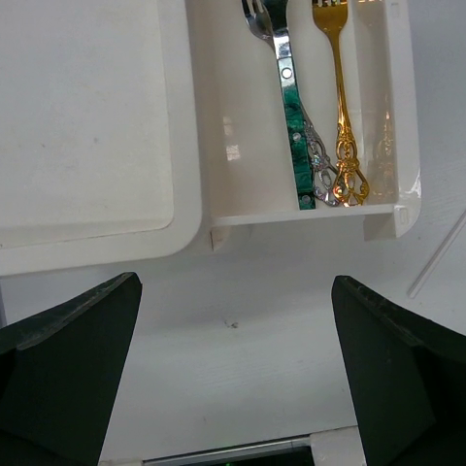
Would the gold fork at x=344, y=116 survive a crop that discards everything to the right of the gripper?
Answer:
no
If horizontal pixel positions are counted from the image's left edge, is the gold fork at x=344, y=116's value larger or smaller than the gripper's?
Answer:
larger
